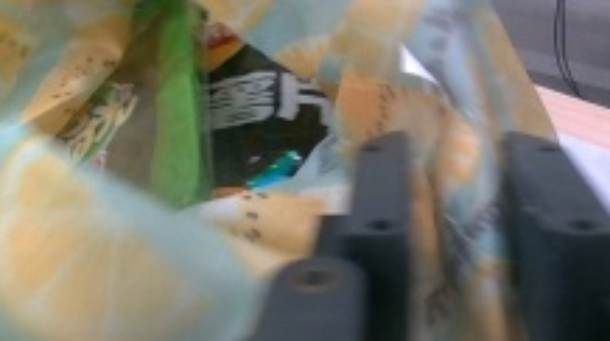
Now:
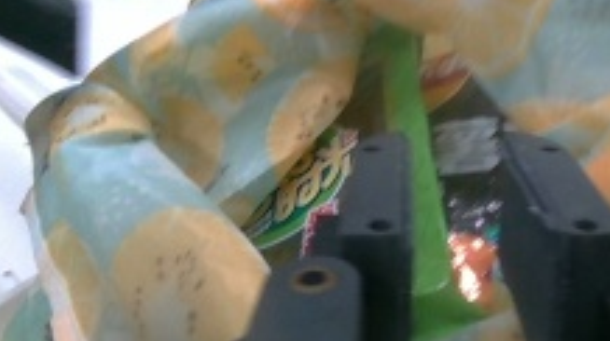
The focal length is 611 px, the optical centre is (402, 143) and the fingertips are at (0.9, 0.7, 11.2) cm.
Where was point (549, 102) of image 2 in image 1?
[310, 40]
